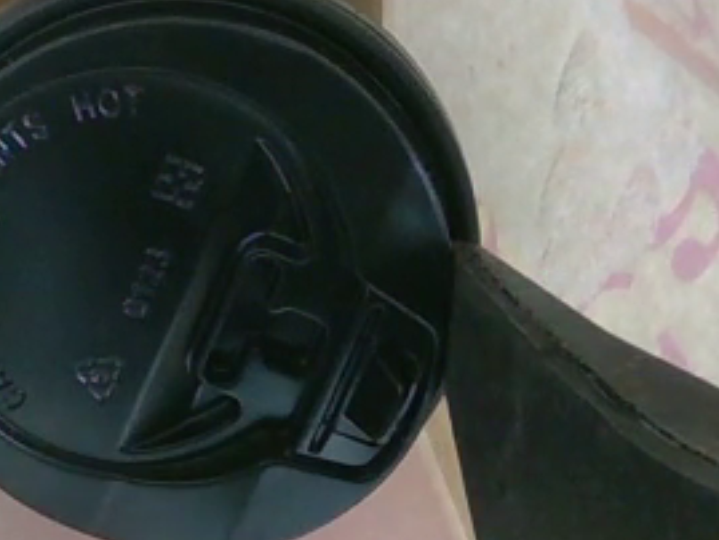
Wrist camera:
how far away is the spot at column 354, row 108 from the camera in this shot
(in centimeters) ~13.6 centimeters
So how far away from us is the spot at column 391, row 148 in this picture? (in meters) ~0.139 meters
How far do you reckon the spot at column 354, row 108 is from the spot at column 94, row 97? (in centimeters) ~3.4 centimeters
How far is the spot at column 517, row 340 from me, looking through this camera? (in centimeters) ~12.3 centimeters
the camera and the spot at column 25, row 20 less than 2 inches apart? No
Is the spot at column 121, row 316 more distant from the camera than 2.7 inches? Yes
